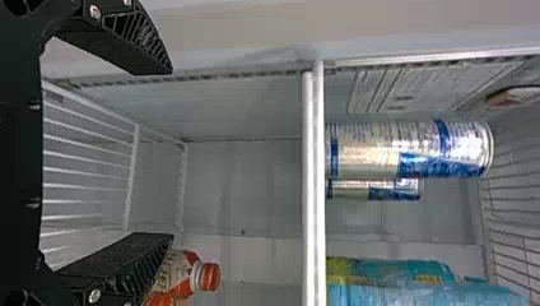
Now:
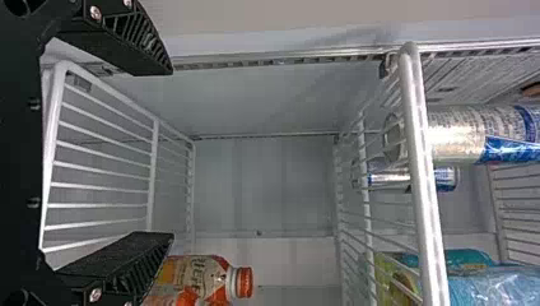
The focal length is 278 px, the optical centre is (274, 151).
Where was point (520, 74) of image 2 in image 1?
[472, 84]
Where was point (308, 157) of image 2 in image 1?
[293, 160]
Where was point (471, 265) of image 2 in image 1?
[427, 277]
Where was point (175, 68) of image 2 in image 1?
[129, 83]
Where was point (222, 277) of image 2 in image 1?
[187, 270]
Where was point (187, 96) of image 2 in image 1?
[156, 105]
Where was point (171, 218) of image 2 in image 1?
[164, 213]
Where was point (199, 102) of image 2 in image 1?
[170, 110]
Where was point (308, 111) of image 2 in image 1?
[277, 117]
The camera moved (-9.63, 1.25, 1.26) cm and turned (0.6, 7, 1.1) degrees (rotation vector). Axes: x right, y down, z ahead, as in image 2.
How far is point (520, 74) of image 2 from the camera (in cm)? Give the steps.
Match in image 1: (472, 84)
Lens distortion: small
Corrected for the turn = (472, 84) rotated by (-0.6, -7, -1.1) degrees = (423, 89)
Parallax in x = 423 - 520 = -97 px
Pixels from centre = 423 - 274 = 149 px
Depth = (focal length * move right - pixels from centre * move ahead) / parallax = (278 * (-9.63) - 149 * 1.26) / (-97) = (-2677.14 - 187.74) / (-97) = -2864.88 / (-97) = 29.5 cm
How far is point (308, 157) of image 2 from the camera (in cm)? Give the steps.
Match in image 1: (293, 160)
Lens distortion: small
Corrected for the turn = (293, 160) rotated by (-0.6, -7, -1.1) degrees = (259, 163)
Parallax in x = 259 - 308 = -49 px
Pixels from centre = 259 - 274 = -15 px
Depth = (focal length * move right - pixels from centre * move ahead) / parallax = (278 * (-9.63) - (-15) * 1.26) / (-49) = (-2677.14 - (-18.9)) / (-49) = -2658.24 / (-49) = 54.2 cm
